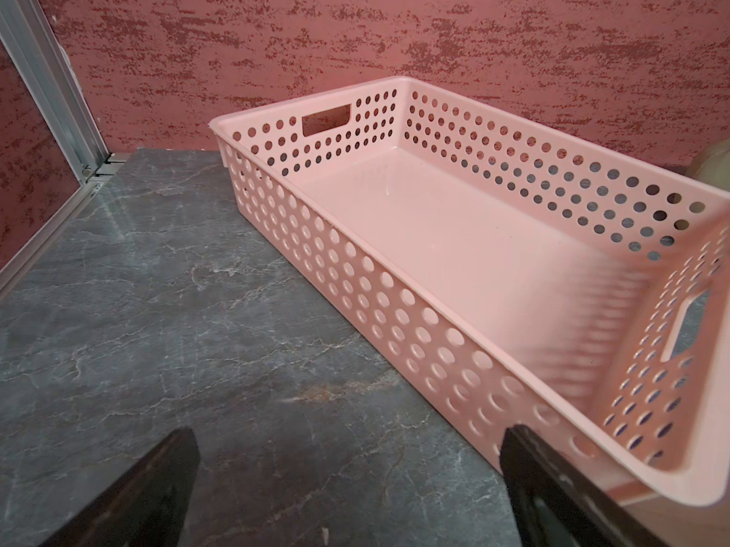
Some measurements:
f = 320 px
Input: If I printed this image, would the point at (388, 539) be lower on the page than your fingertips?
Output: Yes.
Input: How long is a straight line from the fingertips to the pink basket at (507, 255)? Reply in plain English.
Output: The straight-line distance between the gripper tips and the pink basket at (507, 255) is 24.8 centimetres.
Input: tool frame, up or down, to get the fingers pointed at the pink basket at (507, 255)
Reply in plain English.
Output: To aim directly at the pink basket at (507, 255), the end effector must shift, in its own frame, down.
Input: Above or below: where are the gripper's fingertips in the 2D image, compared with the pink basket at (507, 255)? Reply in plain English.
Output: The gripper's fingertips appear below the pink basket at (507, 255) in the 2D image.
